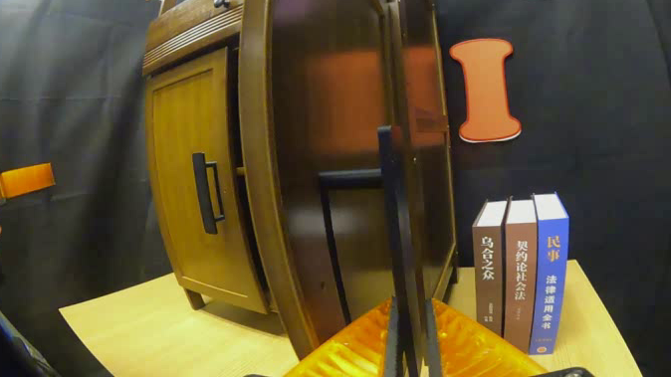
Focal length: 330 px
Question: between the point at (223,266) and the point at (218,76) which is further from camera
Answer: point at (223,266)

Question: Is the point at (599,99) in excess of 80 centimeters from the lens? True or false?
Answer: false

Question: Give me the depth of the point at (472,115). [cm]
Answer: 39

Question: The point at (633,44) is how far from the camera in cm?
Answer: 27

